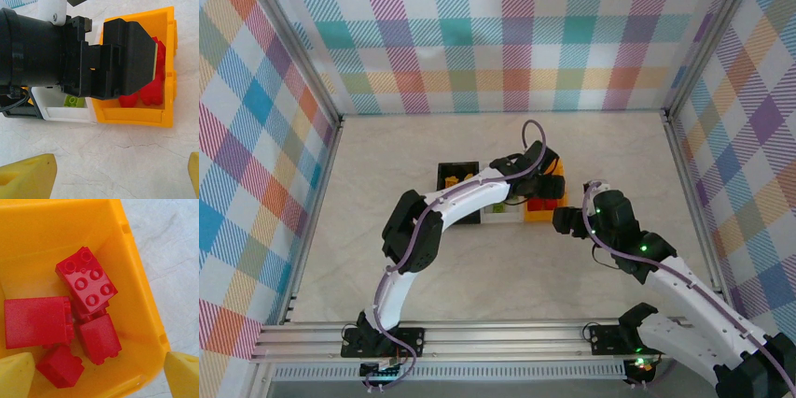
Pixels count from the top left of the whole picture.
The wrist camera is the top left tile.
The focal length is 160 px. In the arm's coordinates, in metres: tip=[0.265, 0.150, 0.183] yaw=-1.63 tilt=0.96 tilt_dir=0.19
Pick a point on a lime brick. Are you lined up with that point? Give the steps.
Lime brick: at (73, 100)
Where the gripper would land if it went straight down: (161, 172)
Gap right in the picture ≈ -0.154 m
Gap up in the picture ≈ 0.135 m
Picture right, in the arm's axes = (cos(yaw), sin(yaw)) = (cos(-1.63), sin(-1.63)) = (-0.059, -0.998)
Picture up, in the arm's axes = (-sin(yaw), cos(yaw)) = (0.998, -0.059)
Move = gap right × picture right + gap up × picture up = -0.154 × (-0.059, -0.998) + 0.135 × (0.998, -0.059) = (0.144, 0.146) m
Target = tip + move = (0.265, 0.150) + (0.144, 0.146) = (0.409, 0.296) m
Distance to move = √(0.144² + 0.146²) = 0.205 m
Lined up (within 0.02 m)? 0.205 ≥ 0.02, so no
